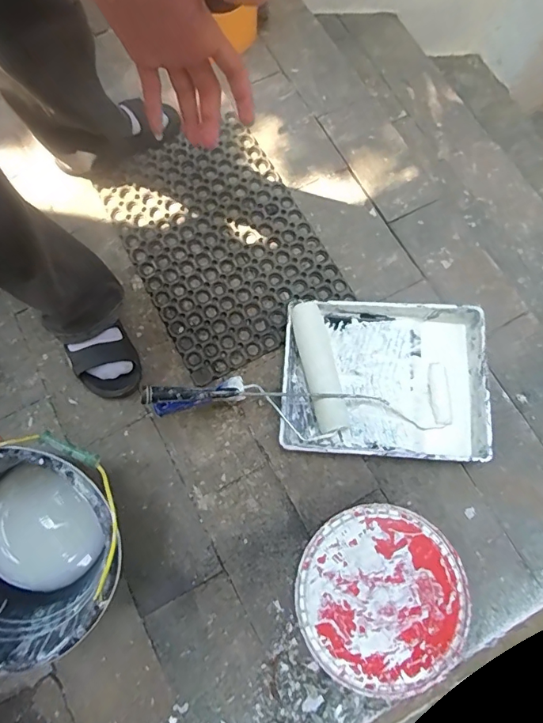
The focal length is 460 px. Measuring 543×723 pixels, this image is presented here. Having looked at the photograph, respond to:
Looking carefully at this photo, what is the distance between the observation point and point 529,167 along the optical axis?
54.46 inches

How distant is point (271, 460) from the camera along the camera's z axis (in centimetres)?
82.4

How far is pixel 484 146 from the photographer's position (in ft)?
3.924

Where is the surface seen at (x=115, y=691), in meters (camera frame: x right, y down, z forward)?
(-0.245, 0.520, 0.716)

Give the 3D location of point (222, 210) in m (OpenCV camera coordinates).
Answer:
(-0.102, -0.318, 0.956)

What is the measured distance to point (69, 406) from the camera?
846 millimetres

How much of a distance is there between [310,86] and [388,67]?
361mm

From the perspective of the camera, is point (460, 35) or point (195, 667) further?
point (460, 35)

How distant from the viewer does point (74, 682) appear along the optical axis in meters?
0.719

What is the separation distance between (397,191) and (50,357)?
800 mm

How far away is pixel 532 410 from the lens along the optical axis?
0.875 m

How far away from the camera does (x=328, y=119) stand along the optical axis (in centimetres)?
103.6

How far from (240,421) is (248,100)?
56.5 cm

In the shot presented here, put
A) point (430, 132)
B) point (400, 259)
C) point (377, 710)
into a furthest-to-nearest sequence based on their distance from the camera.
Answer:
point (430, 132) > point (400, 259) > point (377, 710)

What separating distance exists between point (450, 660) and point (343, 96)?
114.7 cm

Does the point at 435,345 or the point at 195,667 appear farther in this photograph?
the point at 435,345

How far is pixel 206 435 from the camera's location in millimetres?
831

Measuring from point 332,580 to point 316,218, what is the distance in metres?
0.699

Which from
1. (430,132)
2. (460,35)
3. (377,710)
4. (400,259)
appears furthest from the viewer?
(460,35)

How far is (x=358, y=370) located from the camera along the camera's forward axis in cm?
85.8

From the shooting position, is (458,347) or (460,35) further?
(460,35)

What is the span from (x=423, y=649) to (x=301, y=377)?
487 millimetres

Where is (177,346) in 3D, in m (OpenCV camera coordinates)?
(-0.181, -0.030, 0.878)
